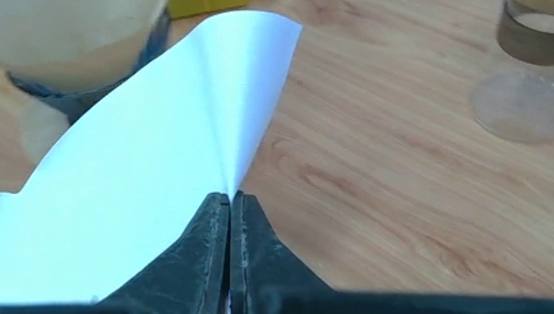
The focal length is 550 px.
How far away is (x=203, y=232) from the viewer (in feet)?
0.37

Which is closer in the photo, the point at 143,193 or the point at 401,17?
the point at 143,193

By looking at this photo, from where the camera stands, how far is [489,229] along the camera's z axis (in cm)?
42.2

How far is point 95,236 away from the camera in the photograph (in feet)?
0.50

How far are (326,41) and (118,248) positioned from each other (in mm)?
457

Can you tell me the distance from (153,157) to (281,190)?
30.8cm

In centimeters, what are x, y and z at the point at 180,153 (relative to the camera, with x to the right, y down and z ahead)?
(-2.7, -0.1, 15.1)

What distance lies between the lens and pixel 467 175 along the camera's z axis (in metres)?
0.46

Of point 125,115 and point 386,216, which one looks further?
point 386,216

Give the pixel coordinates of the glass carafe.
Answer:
[531,70]

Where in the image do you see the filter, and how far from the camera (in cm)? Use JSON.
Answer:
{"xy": [143, 161], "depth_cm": 15.3}

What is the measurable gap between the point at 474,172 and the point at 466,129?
0.157ft

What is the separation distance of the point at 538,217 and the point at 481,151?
0.234ft

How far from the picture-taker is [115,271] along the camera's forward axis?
0.15 m

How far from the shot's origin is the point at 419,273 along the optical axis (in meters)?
0.40

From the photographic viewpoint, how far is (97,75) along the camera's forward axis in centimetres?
26.9

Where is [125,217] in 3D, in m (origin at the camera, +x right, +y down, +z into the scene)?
(-0.043, 0.017, 0.154)

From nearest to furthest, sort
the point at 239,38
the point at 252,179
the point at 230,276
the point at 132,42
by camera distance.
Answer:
the point at 230,276, the point at 239,38, the point at 132,42, the point at 252,179

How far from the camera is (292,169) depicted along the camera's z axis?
0.47 metres
